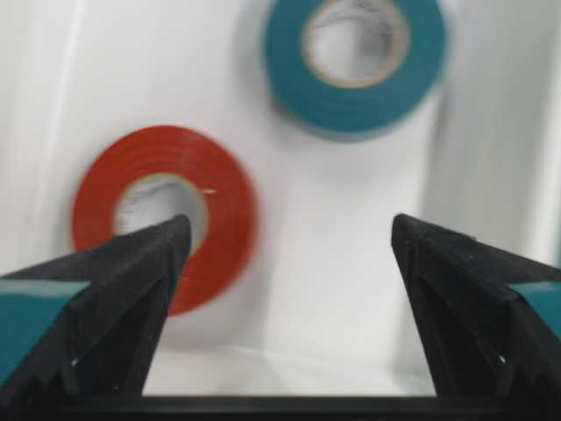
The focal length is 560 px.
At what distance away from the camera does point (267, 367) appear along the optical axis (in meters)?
0.222

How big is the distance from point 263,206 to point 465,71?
0.097 meters

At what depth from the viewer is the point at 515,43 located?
203 mm

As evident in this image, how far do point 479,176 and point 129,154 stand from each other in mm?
135

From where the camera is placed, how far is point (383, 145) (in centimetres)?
22.4

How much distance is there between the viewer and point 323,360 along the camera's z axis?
0.721 ft

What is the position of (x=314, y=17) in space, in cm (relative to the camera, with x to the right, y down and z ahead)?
(1.6, -7.2, 21.2)

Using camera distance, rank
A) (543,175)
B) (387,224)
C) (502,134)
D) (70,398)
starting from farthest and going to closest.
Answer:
(387,224)
(502,134)
(543,175)
(70,398)

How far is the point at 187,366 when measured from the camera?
0.222 metres

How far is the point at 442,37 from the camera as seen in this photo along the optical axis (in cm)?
20.6

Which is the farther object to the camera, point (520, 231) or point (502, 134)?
point (502, 134)

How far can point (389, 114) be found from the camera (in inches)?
8.10

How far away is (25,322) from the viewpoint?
0.302ft

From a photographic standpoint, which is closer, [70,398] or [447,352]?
[70,398]

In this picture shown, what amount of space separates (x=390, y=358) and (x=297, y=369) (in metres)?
0.037

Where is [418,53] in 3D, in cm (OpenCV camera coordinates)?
(5.4, -5.7, 20.6)

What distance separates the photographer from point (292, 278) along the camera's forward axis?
22.4cm

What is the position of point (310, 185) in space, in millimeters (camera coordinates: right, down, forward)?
(16, -9, 226)

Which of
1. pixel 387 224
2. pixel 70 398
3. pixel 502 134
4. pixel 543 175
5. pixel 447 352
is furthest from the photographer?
pixel 387 224

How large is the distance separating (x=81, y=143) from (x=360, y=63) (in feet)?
0.399

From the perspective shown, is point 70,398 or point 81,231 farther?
point 81,231

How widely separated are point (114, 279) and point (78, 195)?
0.382 feet

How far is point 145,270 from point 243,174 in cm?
8.6
